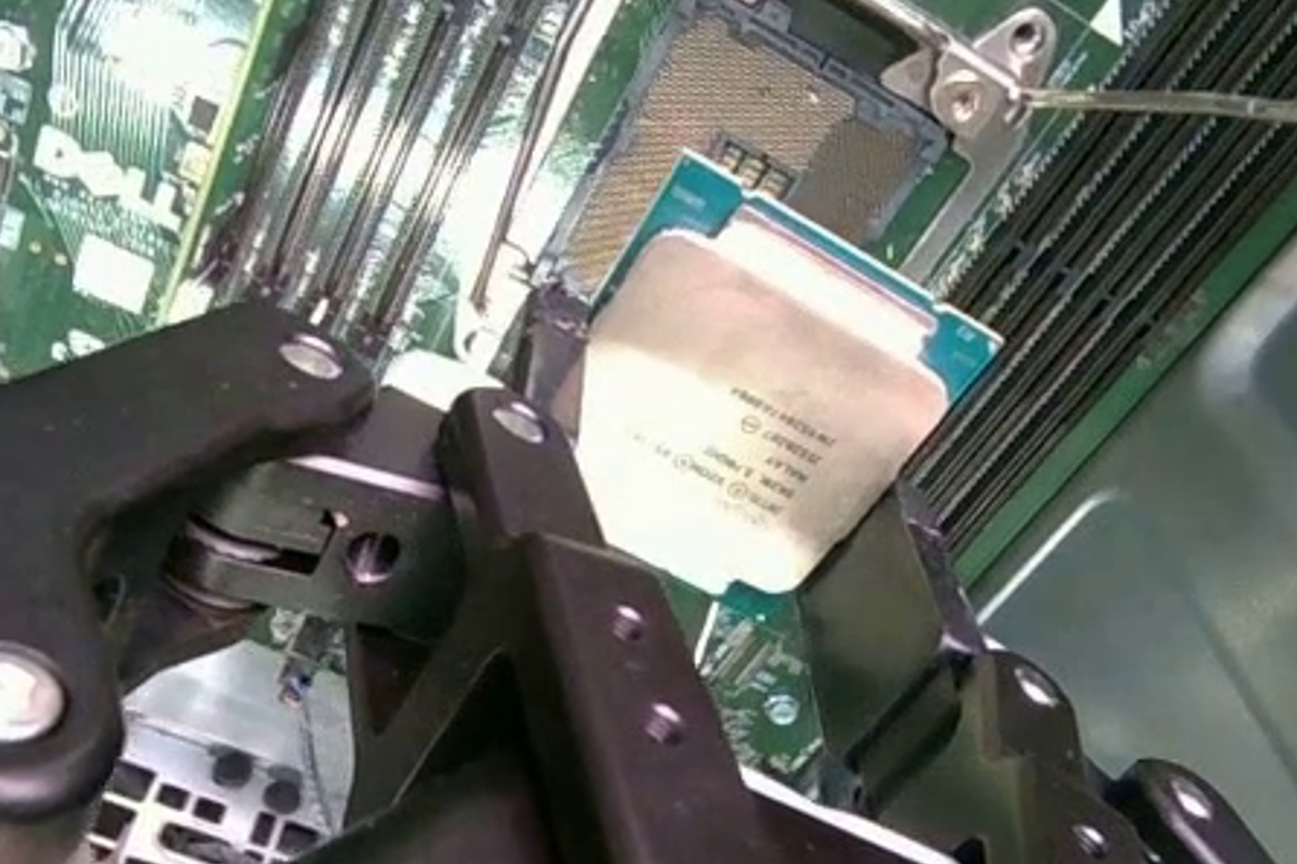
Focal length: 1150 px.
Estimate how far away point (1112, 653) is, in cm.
20.8
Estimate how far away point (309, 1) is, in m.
0.178
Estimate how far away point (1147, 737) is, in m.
0.192
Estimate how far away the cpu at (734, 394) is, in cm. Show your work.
Actual size ≈ 4.3 cm
Endpoints: (597, 309), (886, 488)
Size in the image = √((886 - 597)² + (488 - 309)²) = 340 px
Distance from the camera = focal length × actual size / size in the image = 1150 × 4.3 / 340 = 14.5 cm
